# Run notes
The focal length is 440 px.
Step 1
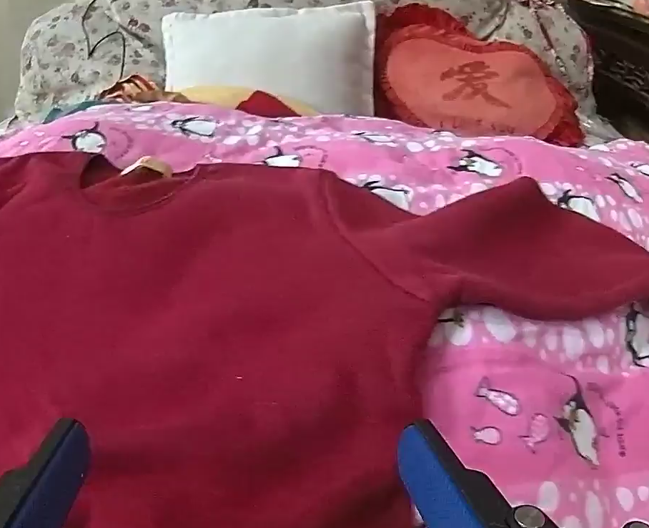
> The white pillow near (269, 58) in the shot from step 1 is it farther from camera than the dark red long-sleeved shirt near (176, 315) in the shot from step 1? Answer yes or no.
yes
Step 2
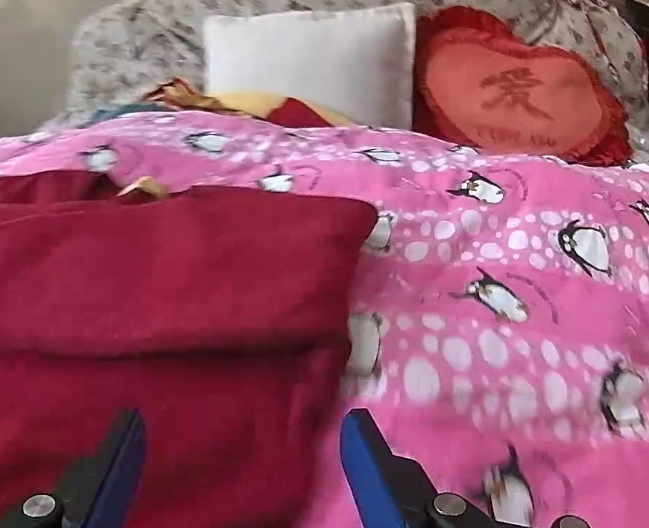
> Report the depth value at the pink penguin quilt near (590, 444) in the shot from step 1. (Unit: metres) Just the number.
0.197
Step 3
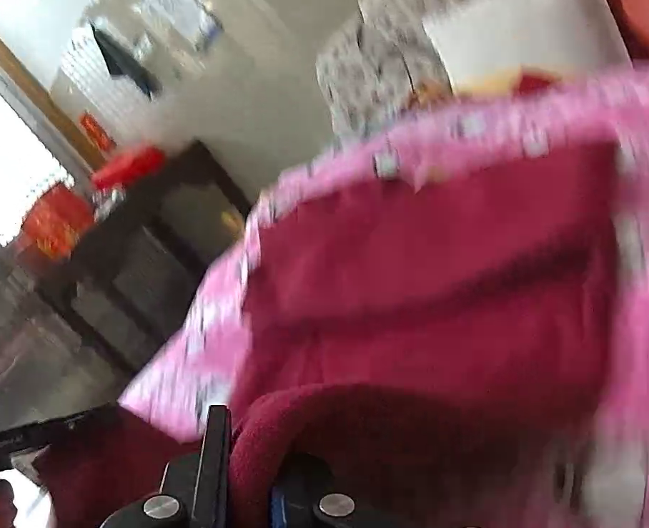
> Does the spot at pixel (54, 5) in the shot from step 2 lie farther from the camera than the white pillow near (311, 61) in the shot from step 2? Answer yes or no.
yes
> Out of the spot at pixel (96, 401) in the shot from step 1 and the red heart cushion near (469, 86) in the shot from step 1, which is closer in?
spot at pixel (96, 401) in the shot from step 1
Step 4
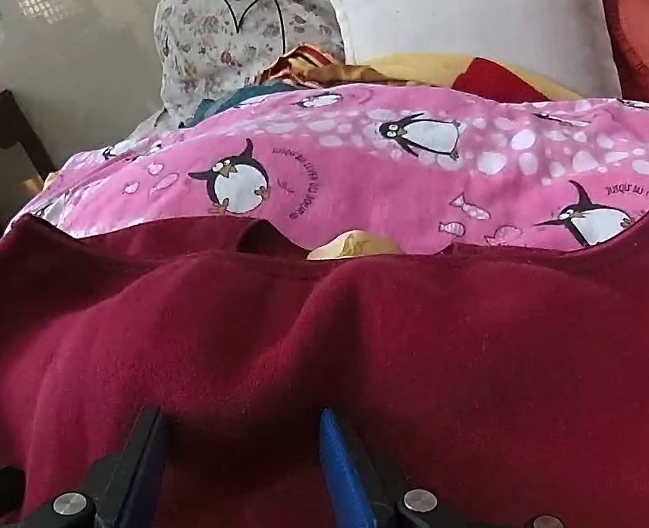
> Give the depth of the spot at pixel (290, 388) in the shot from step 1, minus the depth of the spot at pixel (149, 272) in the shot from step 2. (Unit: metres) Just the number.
-0.065
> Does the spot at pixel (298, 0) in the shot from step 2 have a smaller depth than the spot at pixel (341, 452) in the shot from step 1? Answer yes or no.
no
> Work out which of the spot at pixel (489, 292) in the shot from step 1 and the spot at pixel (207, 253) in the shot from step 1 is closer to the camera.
spot at pixel (489, 292) in the shot from step 1
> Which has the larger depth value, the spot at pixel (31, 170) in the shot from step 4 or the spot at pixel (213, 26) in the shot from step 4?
spot at pixel (31, 170) in the shot from step 4
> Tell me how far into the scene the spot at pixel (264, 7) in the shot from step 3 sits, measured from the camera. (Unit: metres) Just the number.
1.357
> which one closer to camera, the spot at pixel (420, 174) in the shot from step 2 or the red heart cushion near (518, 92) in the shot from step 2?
spot at pixel (420, 174) in the shot from step 2
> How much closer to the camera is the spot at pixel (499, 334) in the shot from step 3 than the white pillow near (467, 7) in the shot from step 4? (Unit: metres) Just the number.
0.216
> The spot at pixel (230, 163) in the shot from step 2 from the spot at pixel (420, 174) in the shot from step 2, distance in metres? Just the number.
0.194
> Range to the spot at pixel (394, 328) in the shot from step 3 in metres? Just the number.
0.342
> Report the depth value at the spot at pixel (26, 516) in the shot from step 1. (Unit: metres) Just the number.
0.059
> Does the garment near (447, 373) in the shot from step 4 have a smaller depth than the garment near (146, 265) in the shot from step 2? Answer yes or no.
yes
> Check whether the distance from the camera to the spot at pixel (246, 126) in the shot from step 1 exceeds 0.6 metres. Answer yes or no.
no
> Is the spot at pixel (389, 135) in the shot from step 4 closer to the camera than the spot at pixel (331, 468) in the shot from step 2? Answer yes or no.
no
